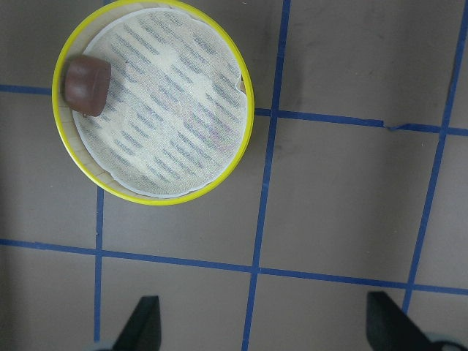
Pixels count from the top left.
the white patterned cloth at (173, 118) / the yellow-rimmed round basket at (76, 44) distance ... 5 inches
